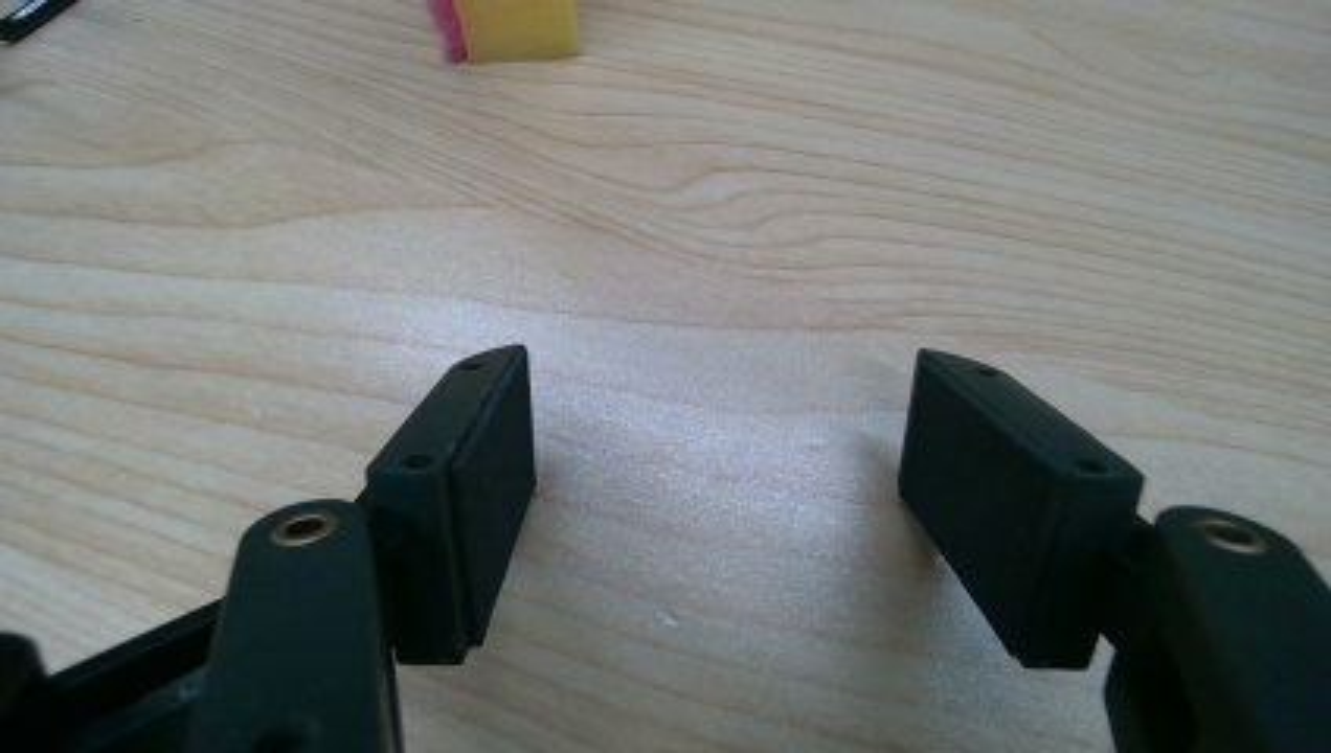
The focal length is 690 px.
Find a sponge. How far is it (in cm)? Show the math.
Location: (519, 39)
Edges: (444, 31), (576, 31)
Size in the image = 576 - 444 = 132 px
Real size ≈ 2.9 cm
Distance from the camera = focal length × real size / size in the image = 690 × 2.9 / 132 = 15.2 cm
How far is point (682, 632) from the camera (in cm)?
9.7
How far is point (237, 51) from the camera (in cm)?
15.9
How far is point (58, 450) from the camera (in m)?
0.109
